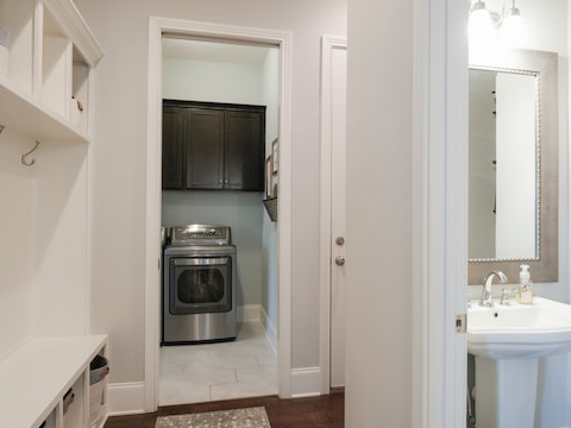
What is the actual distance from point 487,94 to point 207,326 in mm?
2947

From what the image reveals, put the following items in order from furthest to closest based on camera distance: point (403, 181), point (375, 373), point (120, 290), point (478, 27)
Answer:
point (120, 290) → point (478, 27) → point (375, 373) → point (403, 181)

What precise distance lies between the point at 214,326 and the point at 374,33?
118 inches

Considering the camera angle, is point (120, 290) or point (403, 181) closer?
point (403, 181)

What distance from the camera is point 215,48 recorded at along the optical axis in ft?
12.3

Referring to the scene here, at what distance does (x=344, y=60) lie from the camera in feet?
8.39

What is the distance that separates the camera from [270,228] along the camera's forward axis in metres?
3.81

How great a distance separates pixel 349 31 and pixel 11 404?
6.42 ft

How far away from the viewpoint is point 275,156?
3.30 m

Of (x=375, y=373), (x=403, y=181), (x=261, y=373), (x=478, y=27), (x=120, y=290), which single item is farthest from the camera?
(x=261, y=373)

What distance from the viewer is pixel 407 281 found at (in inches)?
42.2

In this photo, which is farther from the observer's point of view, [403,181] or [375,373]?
[375,373]

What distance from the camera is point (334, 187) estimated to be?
2.55 meters

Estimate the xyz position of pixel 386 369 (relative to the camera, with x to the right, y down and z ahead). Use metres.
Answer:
(0.33, 0.51, 1.22)

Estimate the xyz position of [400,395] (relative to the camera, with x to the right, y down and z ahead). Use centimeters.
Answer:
(34, 54, 112)

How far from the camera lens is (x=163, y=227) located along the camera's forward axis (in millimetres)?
3962

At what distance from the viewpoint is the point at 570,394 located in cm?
189

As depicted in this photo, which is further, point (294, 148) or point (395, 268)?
point (294, 148)

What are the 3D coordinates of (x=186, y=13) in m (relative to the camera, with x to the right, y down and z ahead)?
(-0.62, -1.25, 2.38)

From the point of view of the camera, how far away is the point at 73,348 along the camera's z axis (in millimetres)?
1996

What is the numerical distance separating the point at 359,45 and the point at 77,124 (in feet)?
5.14

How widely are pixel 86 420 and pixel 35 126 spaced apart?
1.45m

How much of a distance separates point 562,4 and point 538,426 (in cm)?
219
